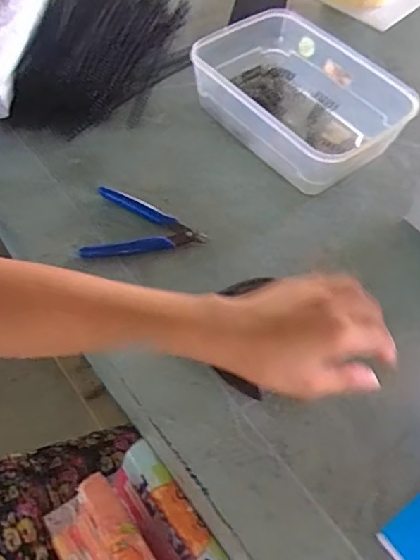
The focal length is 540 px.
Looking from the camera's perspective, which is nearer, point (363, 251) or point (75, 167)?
point (363, 251)

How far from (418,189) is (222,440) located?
1.108 ft

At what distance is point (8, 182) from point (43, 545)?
0.39 m

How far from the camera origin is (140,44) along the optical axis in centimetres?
73.7

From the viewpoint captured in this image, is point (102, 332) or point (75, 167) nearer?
point (102, 332)

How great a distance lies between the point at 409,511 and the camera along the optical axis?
16.33 inches

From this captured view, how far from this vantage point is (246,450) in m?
0.44

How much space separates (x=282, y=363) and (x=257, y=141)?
0.33 meters

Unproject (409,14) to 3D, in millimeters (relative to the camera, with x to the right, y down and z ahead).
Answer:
(307, -409, 839)

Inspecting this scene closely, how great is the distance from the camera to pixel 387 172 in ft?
2.00

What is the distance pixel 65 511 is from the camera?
1.801 ft

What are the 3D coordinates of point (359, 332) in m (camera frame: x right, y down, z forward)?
(0.098, 0.034, 0.360)

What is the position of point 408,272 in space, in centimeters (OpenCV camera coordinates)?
(19.8, -0.7, 55.0)

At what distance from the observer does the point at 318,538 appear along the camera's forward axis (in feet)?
1.33

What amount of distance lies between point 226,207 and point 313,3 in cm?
47.3

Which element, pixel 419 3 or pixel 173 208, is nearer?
pixel 173 208

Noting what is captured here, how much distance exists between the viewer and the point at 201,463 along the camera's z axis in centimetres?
43.2

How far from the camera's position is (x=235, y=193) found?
59.5 centimetres

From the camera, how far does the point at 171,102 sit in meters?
0.69

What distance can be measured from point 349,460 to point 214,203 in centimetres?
29.2

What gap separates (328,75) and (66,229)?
0.38m

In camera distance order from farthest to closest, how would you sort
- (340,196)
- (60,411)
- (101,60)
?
(60,411)
(101,60)
(340,196)

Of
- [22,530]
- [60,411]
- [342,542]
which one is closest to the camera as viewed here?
[342,542]
